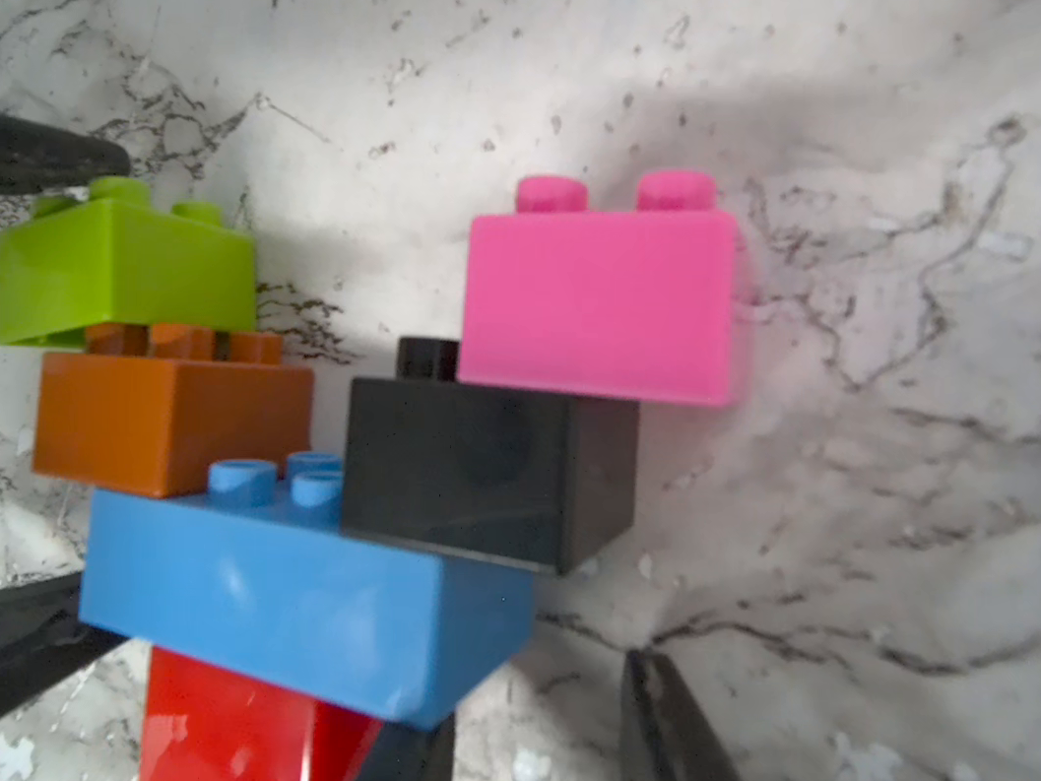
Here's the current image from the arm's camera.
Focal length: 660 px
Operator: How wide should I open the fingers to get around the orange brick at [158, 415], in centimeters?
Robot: 2.6
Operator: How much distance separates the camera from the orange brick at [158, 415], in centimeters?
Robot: 10.0
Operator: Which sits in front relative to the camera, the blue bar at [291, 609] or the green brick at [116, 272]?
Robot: blue bar
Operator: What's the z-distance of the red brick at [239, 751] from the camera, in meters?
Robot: 0.095
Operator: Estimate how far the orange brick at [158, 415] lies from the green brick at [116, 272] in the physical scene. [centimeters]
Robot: 2.4
